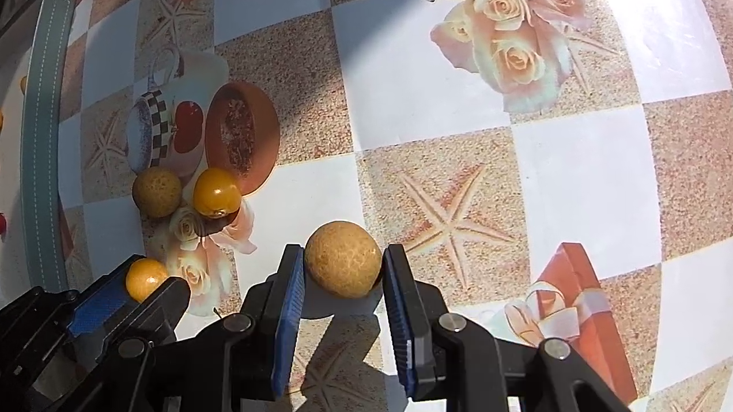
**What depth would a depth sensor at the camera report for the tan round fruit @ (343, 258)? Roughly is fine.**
108 mm

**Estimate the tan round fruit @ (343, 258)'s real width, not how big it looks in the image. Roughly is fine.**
26 mm

